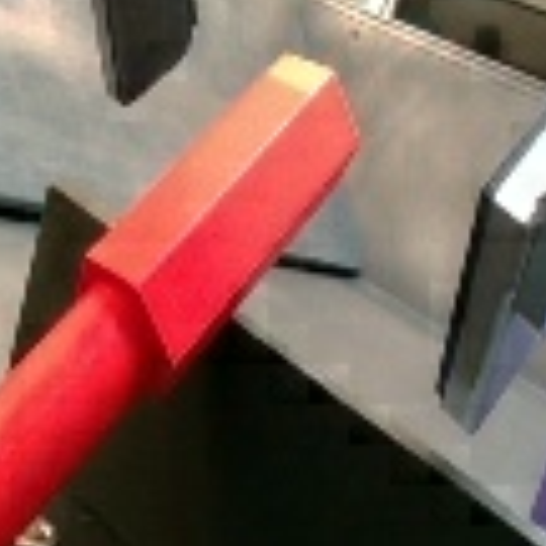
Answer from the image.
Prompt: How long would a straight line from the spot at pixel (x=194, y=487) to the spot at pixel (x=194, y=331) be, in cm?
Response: 2.9 centimetres

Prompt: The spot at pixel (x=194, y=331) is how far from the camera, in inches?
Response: 5.0 inches from the camera.

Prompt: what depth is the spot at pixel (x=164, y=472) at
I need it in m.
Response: Its depth is about 0.149 metres.

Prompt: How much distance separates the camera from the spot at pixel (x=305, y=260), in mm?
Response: 540 millimetres from the camera.

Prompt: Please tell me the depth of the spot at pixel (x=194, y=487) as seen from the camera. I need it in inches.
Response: Depth: 5.7 inches.

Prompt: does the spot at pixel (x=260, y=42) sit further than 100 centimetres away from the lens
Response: no

